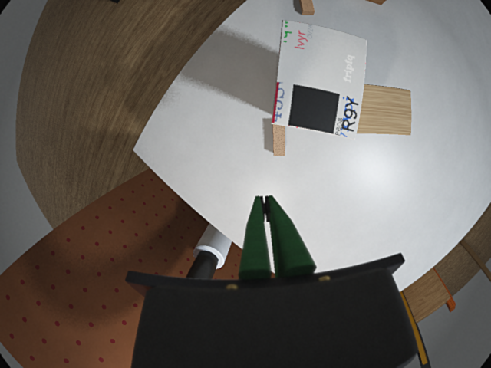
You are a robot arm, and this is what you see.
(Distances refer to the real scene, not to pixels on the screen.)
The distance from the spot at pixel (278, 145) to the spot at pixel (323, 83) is 20.5 centimeters.
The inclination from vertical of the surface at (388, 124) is 90°.
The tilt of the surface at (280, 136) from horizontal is 0°.
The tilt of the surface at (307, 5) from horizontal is 0°.
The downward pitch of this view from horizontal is 65°.
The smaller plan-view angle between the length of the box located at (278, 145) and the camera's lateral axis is 87°.
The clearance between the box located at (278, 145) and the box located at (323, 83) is 0.9 centimeters.
